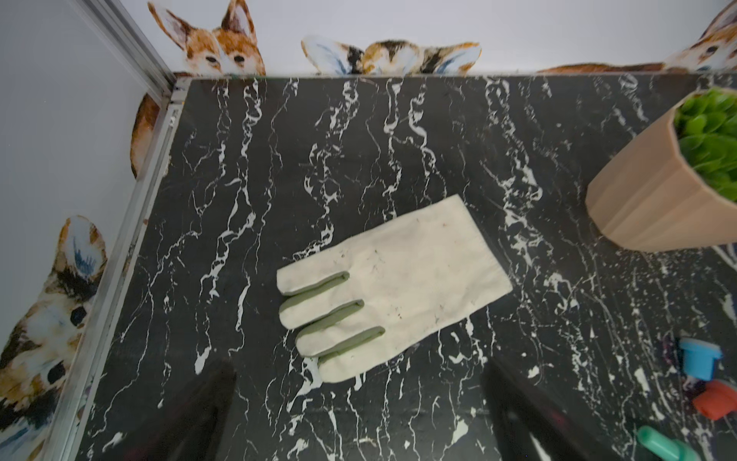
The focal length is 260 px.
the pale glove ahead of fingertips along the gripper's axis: 0.181 m
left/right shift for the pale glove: 0.045 m to the right
